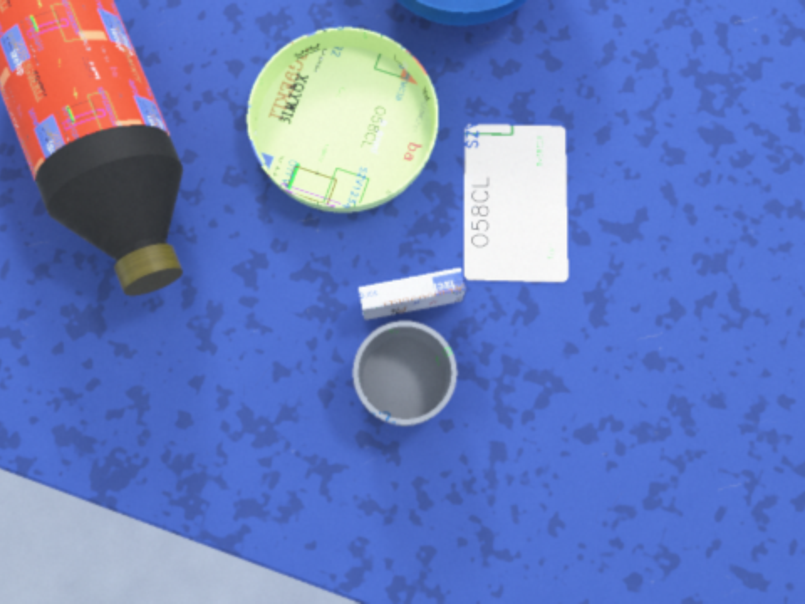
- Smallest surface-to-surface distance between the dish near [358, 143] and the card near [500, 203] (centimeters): 2 centimetres
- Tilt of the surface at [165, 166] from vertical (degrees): 22 degrees
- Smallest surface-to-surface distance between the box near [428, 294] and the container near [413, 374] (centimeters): 1 centimetre
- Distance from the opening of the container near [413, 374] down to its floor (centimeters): 3 centimetres
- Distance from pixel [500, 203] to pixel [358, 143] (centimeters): 8 centimetres
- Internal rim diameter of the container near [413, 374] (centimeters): 4 centimetres
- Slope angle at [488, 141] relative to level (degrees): 0 degrees
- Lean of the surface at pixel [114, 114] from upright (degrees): 60 degrees
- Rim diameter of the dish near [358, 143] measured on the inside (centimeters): 10 centimetres
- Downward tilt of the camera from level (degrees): 79 degrees
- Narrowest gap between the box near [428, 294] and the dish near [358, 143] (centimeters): 4 centimetres
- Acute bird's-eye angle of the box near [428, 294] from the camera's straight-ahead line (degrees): 75 degrees
